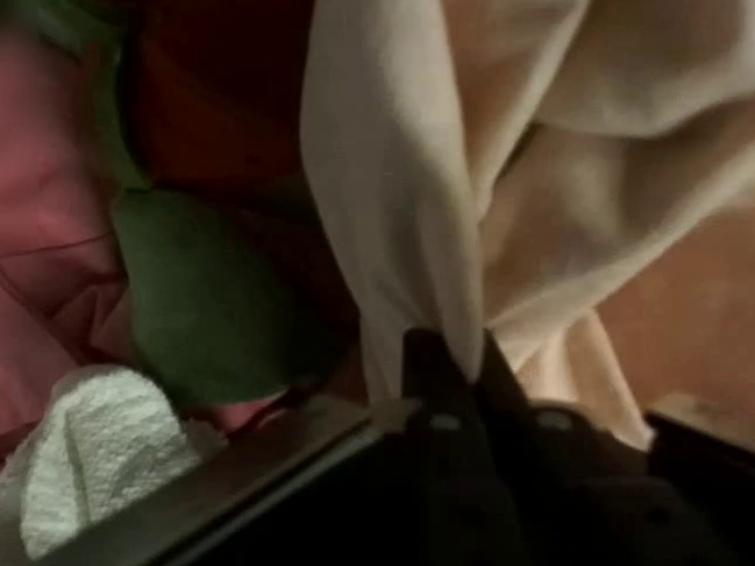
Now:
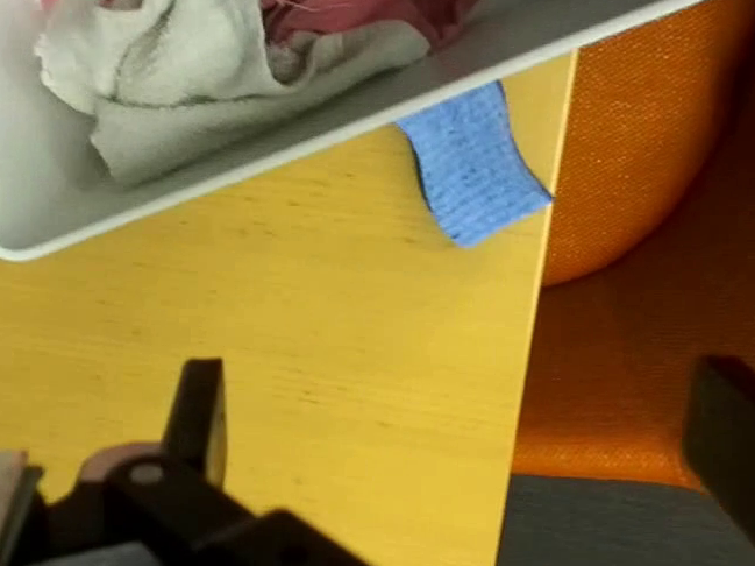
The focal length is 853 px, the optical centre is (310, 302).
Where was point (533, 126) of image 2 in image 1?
hidden
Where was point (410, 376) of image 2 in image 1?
out of view
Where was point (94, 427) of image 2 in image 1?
out of view
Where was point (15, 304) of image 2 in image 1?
out of view
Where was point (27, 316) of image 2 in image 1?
out of view
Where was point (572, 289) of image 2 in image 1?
hidden
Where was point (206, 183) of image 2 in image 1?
out of view
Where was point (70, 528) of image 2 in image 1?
on the gripper
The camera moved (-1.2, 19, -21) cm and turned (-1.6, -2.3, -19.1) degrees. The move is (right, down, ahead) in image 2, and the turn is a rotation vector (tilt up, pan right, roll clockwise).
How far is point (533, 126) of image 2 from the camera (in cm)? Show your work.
Match in image 1: hidden, so can't triangulate
Estimated depth ≈ 51.8 cm
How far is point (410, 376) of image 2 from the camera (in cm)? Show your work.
Match in image 1: out of view, so can't triangulate
Estimated depth ≈ 61.0 cm
